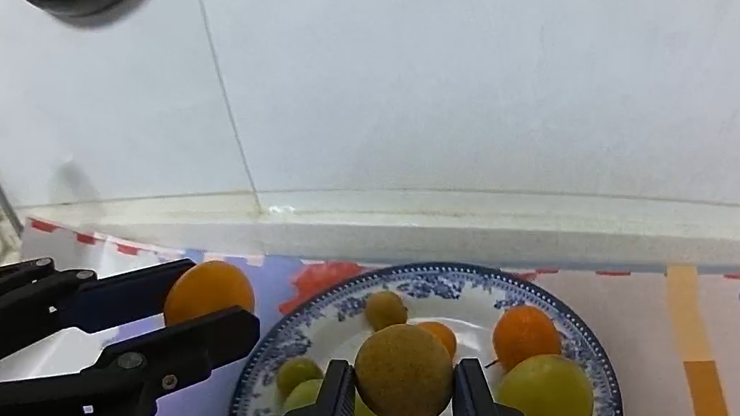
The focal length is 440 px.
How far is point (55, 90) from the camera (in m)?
0.295
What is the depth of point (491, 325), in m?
0.272
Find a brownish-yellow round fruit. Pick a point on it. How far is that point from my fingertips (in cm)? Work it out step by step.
Where the fingertips would meet: at (406, 374), depth ≈ 12.9 cm
Brownish-yellow round fruit: at (404, 384), depth ≈ 10.7 cm
Forward = object depth - fingertip depth = 10.7 - 12.9 = -2.2 cm
Right of the fingertips ≈ -0.1 cm
Down from the fingertips ≈ -0.4 cm
Total distance = √(forward² + right² + down²) = √((-2.2)² + (-0.1)² + (-0.4)²) = 2.2 cm
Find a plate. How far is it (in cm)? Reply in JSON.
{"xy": [604, 370], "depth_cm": 22.5}
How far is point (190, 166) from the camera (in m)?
0.327
